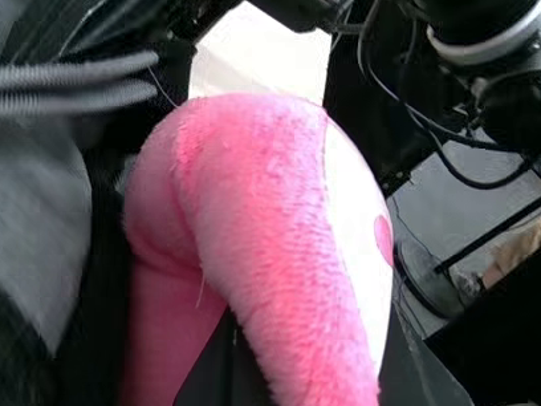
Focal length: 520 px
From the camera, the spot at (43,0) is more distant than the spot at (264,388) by 6.5 cm.
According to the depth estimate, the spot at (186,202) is 7.8 cm from the camera.
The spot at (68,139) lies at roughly 11.0 cm from the camera.
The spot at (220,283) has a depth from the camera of 6.7 cm.
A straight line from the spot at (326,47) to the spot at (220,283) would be 46.0 cm long.
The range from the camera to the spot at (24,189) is 9.3 cm.
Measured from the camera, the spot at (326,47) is 49.6 cm away.
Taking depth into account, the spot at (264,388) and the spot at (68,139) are 7.4 cm apart.
